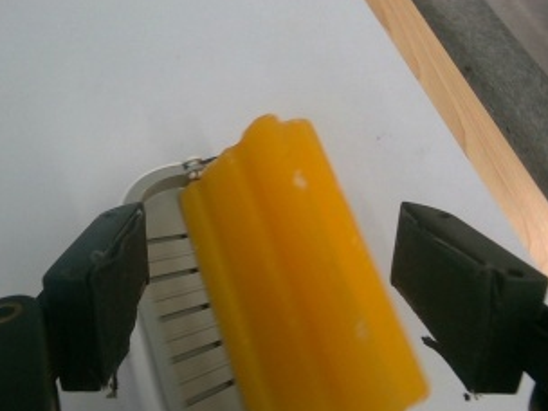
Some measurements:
> How far is the orange bar at [298, 280] from me, looking through this camera?
13.3 cm
> How far is the surface at [136, 127] from me, looking through this camera?
22.5 cm
> How far is the surface at [336, 280] from me, looking through this camera?
13.0 cm
